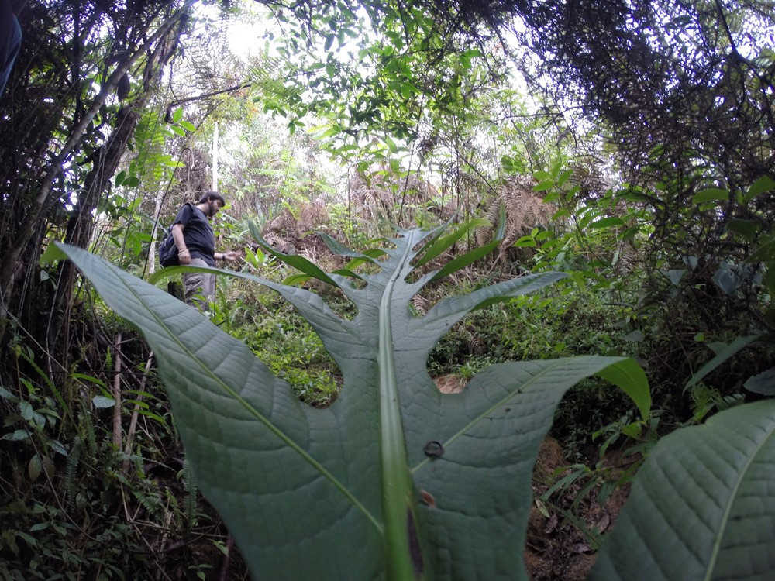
(1) How far is the fern frond at (x=72, y=468) from where the picture was taken in m?
Solution: 2.55
